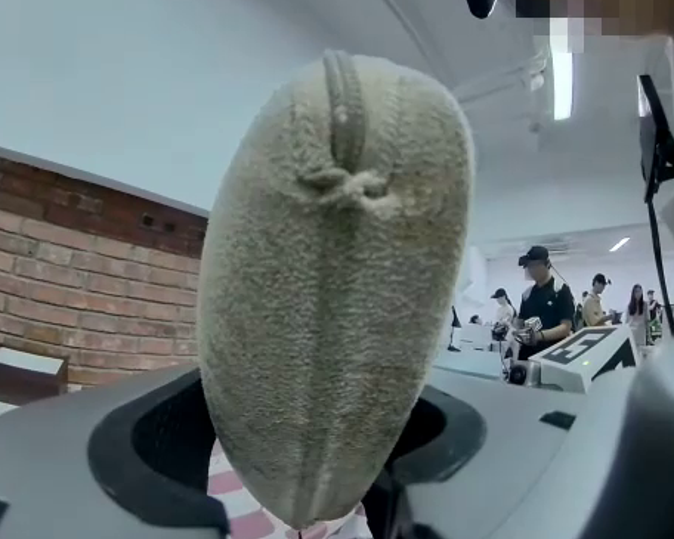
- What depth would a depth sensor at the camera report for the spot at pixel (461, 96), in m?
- 1.576 metres
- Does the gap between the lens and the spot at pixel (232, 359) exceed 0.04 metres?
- Yes
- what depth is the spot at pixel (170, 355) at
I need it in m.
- 0.596 metres
